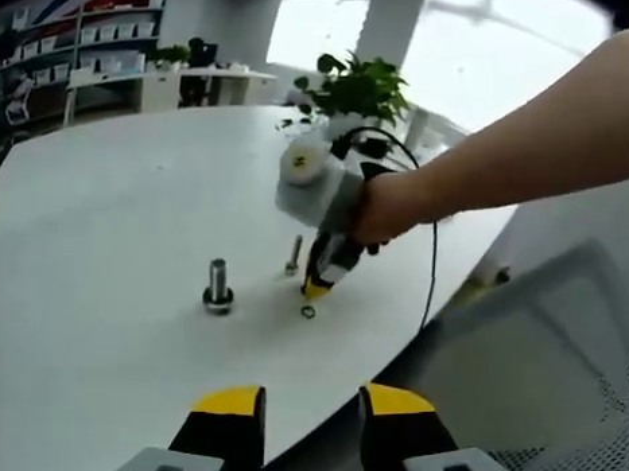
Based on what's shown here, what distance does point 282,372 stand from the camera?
27.4cm

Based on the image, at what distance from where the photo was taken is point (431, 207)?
0.236 m

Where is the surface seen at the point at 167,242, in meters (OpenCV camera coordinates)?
(-0.219, 0.007, 0.388)

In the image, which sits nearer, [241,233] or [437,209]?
[437,209]

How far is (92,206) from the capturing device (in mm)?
410

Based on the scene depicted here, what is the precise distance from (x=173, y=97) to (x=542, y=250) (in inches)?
145.40

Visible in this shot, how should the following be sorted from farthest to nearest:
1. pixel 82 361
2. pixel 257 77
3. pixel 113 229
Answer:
pixel 257 77
pixel 113 229
pixel 82 361

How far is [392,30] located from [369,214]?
126.23 inches

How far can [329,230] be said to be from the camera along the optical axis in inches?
10.84

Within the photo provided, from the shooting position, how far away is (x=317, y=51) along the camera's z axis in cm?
343.3

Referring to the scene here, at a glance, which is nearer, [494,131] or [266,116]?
[494,131]

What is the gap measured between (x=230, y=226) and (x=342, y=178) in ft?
0.886

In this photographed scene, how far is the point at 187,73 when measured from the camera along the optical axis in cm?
255.1

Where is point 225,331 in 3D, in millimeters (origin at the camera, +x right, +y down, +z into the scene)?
(-100, 107, 297)

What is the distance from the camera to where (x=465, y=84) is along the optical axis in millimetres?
2216

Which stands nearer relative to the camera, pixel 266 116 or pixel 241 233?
pixel 241 233

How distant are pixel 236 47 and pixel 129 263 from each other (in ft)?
17.555

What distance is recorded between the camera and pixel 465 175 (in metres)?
0.209

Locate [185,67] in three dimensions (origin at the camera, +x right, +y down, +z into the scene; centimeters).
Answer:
(-160.2, -216.8, 290.6)

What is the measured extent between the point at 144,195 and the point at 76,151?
411 mm

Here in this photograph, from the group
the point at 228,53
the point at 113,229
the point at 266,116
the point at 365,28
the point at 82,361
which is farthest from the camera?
the point at 228,53

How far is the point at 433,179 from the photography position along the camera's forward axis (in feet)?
0.744

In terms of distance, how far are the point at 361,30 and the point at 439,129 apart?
7.108 feet
